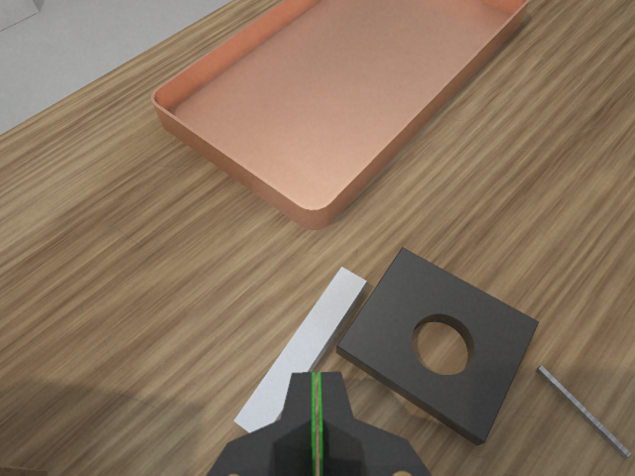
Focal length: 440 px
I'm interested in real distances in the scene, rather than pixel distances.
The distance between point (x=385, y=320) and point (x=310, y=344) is 3.3 cm.
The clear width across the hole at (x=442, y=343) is 2.5 cm.
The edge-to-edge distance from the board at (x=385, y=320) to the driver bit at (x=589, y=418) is 0.8 cm.
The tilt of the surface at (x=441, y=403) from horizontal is 0 degrees.
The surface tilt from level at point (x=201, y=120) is 0 degrees.
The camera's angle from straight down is 30 degrees.
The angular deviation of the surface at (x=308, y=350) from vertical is 90 degrees.
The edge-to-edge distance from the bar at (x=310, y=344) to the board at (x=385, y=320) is 0.4 cm.
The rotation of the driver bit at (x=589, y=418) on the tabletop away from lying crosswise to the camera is 53 degrees.
